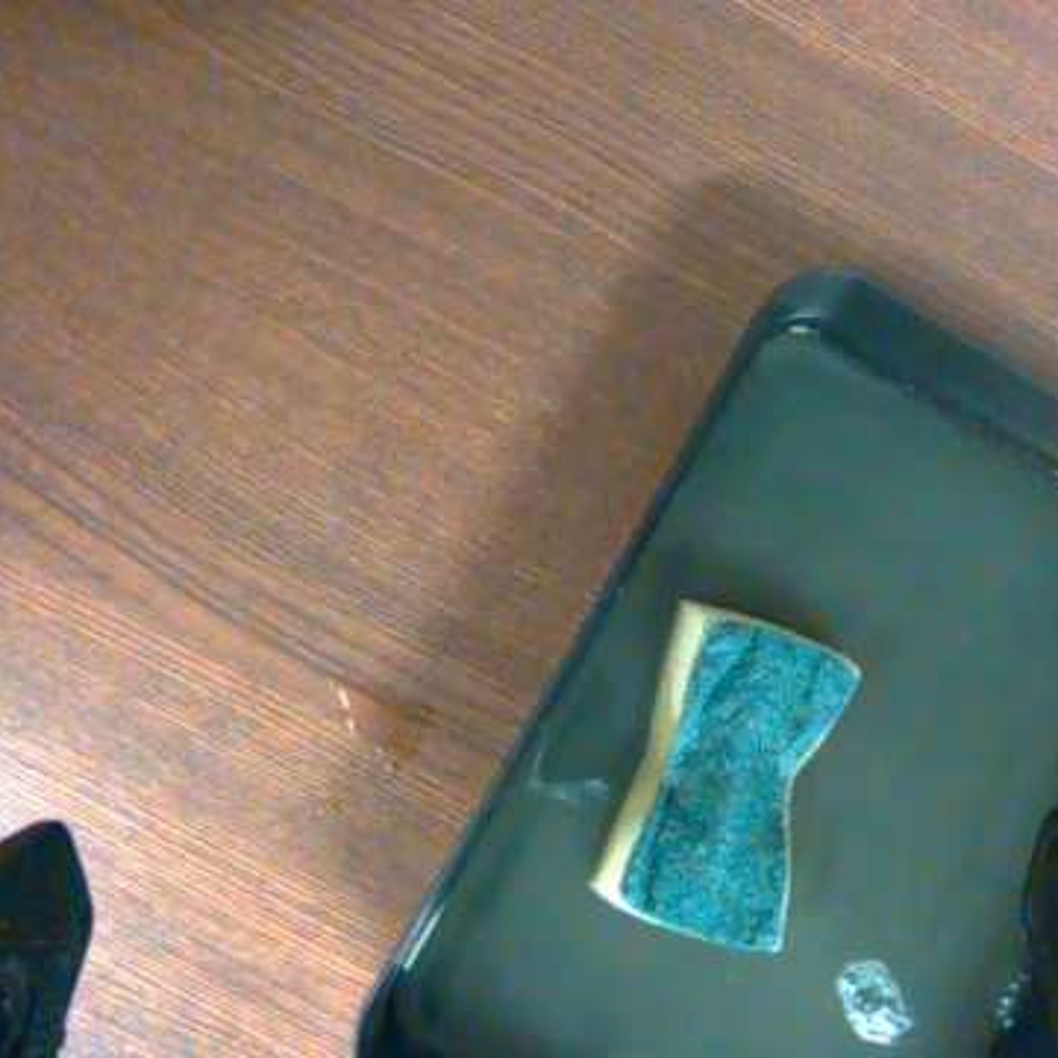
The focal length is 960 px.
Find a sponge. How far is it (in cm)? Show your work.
Position in the image: (753, 686)
Opposite edges: (681, 929), (776, 630)
Apparent size = √((776 − 681)² + (929 − 630)²) = 314 px
Physical size ≈ 8.9 cm
Depth = focal length × physical size ÷ apparent size = 960 × 8.9 ÷ 314 = 27.2 cm
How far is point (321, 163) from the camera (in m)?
0.316
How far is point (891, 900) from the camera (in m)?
0.301
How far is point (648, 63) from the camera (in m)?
0.327
